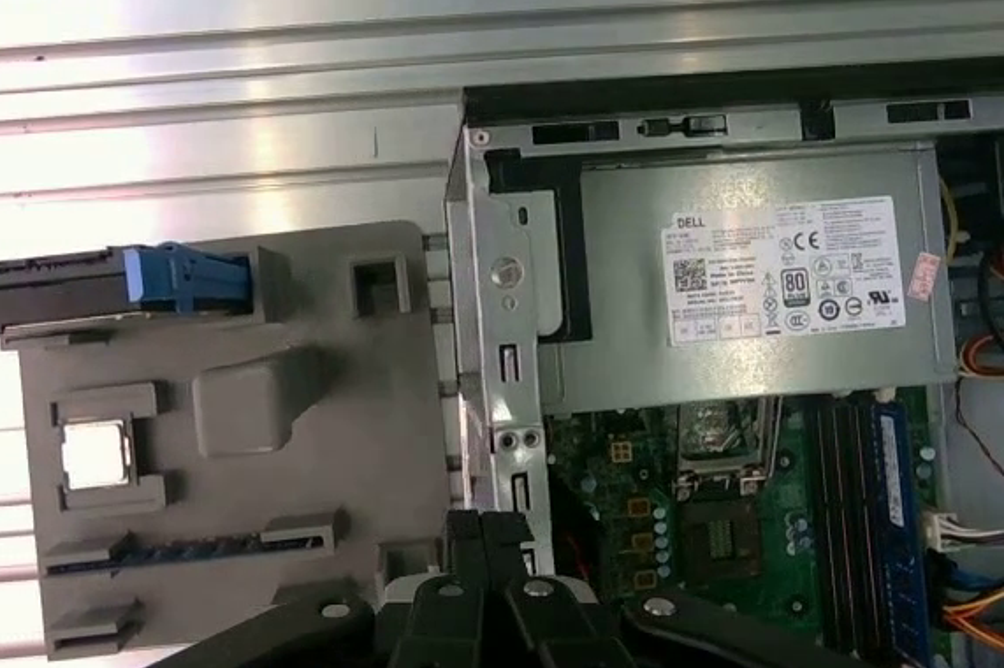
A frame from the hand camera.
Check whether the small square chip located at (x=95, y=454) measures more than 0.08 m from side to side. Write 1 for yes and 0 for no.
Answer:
0
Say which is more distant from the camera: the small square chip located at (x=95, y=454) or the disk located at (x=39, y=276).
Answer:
The small square chip, by depth.
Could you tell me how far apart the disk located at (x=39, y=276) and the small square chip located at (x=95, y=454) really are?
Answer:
They're about 16.4 cm apart.
